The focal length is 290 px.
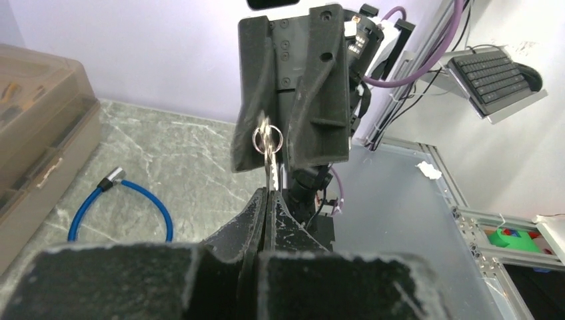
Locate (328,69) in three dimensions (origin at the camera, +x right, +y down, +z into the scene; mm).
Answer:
(27, -53, 167)

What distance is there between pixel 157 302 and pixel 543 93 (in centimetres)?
102.5

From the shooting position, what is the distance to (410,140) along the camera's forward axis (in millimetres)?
1085

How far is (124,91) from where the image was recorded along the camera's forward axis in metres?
0.835

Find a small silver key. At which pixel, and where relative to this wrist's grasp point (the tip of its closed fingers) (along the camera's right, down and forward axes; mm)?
(270, 167), offset (0, -15, 13)

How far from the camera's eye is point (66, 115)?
1.802 feet

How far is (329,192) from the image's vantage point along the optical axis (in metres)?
0.760

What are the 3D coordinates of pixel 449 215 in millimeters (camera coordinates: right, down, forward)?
(480, 152, 818)

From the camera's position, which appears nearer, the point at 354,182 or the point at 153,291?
the point at 153,291

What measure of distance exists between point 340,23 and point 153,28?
68.5 centimetres

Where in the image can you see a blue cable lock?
[106, 183]

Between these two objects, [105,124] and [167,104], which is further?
[167,104]

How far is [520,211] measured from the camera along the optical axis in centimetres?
140.4

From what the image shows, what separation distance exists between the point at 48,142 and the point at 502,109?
0.906 m

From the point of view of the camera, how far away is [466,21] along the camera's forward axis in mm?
716

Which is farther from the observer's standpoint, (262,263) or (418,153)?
(418,153)

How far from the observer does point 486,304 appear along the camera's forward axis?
2.106 ft

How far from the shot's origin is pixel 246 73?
0.177m

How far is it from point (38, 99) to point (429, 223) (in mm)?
906
